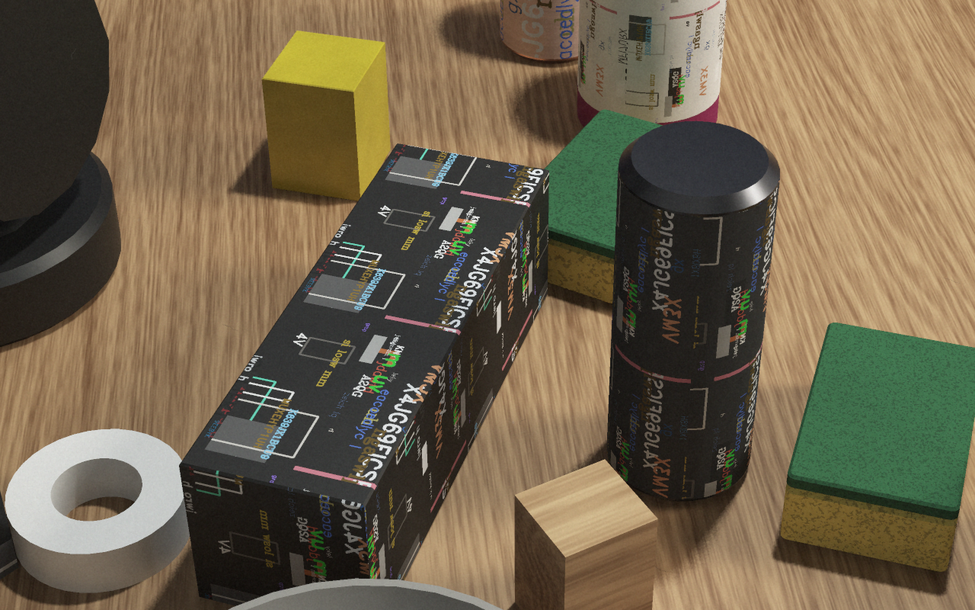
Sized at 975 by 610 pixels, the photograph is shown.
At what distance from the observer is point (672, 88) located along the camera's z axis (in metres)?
0.828

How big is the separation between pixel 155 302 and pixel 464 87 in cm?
21.2

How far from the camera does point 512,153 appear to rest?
84.7cm

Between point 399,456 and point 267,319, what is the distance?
0.552ft

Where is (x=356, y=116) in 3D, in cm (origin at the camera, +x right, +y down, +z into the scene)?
(-5.7, -8.1, 79.0)

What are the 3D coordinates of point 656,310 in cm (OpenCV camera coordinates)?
(5.6, 0.2, 61.0)

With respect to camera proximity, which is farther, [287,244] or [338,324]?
[287,244]

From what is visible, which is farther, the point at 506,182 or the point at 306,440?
the point at 506,182

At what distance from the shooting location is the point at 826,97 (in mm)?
883

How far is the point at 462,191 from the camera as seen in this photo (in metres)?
0.711

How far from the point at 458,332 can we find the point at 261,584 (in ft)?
0.363

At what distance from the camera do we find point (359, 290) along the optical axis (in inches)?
26.06

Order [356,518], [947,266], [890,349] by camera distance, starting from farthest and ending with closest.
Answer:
[947,266]
[890,349]
[356,518]

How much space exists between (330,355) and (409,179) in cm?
11.1

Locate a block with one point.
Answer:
(327,114)

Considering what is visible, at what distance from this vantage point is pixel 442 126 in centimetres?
86.6

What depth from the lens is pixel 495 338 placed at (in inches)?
27.26

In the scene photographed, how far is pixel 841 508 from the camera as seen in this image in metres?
0.630
